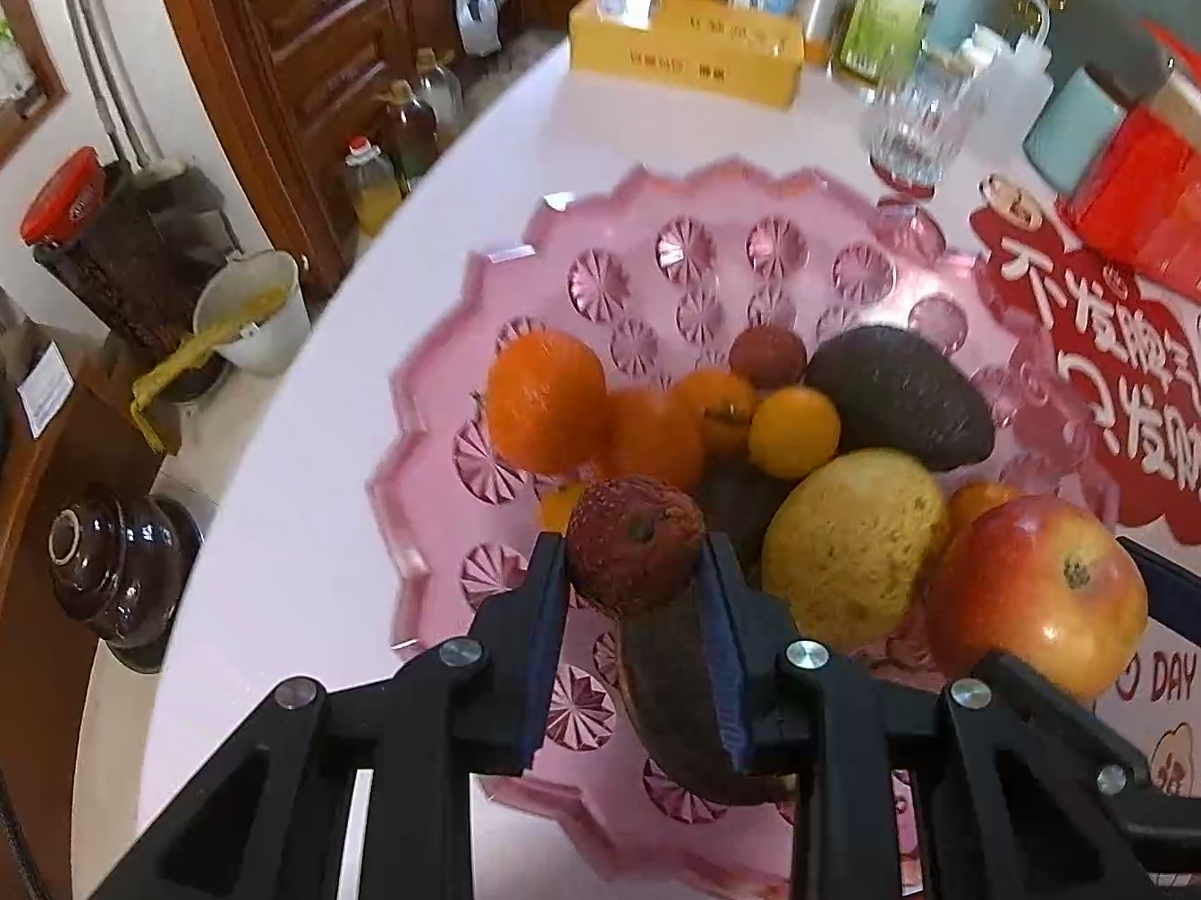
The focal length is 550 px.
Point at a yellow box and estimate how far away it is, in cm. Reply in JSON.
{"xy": [684, 44], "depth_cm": 34.4}
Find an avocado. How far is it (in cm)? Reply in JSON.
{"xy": [900, 395], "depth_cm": 18.1}
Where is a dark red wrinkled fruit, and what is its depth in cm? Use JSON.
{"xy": [634, 555], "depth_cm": 10.6}
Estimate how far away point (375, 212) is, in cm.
118.6
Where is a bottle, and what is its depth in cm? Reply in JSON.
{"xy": [885, 8], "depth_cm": 31.7}
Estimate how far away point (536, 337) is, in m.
0.161
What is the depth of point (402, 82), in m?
1.077
